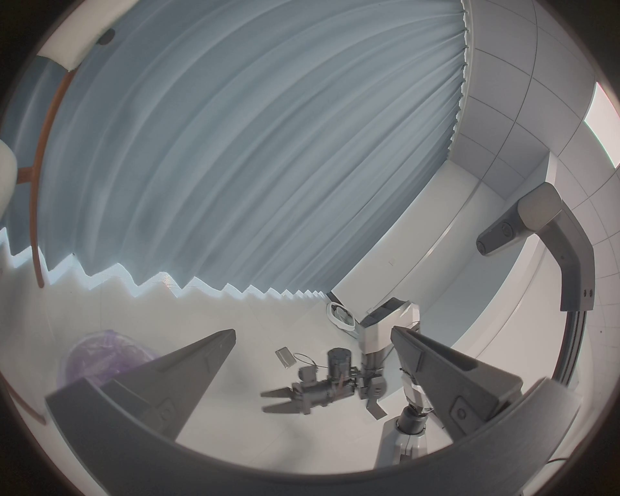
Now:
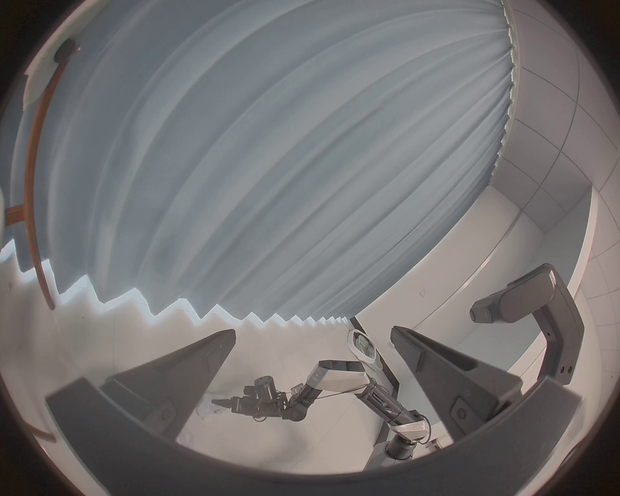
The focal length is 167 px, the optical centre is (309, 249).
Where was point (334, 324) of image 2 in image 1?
[311, 298]
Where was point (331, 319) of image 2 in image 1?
[308, 292]
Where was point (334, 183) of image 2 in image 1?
[289, 150]
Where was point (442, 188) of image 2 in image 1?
[394, 158]
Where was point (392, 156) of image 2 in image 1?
[339, 128]
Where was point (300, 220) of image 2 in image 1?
[263, 184]
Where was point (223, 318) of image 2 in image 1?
[202, 290]
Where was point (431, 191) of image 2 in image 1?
[383, 161]
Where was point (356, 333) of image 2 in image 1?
[333, 306]
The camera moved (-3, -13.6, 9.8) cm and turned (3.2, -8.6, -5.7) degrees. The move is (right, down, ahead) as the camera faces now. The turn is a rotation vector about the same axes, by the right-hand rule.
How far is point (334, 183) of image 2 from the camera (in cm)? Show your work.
Match in image 1: (289, 150)
Lens distortion: too large to triangulate
Depth by eye ≈ 50.1 cm
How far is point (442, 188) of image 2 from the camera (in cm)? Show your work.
Match in image 1: (394, 158)
Lens distortion: too large to triangulate
Depth by eye ≈ 85.1 cm
